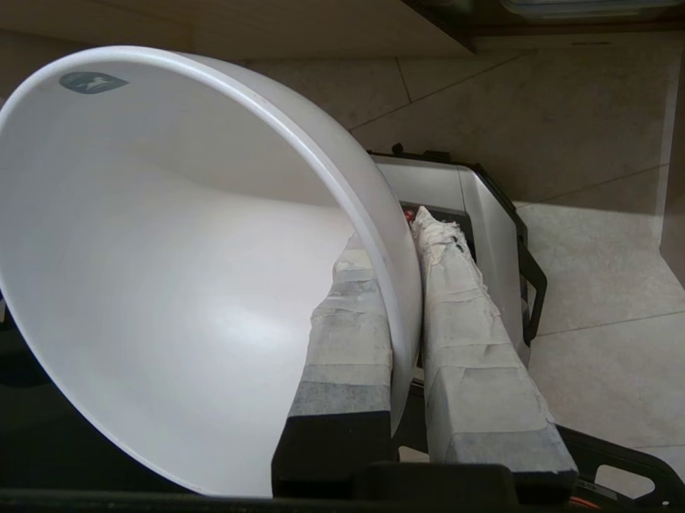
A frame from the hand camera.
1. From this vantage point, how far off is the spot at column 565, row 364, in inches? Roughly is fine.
~46 in
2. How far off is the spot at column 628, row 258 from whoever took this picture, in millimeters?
~1039 mm
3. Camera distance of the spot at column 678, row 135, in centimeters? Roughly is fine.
~85 cm
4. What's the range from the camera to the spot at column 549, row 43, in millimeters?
~917 mm
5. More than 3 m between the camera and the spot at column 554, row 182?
no
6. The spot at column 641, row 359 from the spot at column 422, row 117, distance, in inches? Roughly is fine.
~32 in
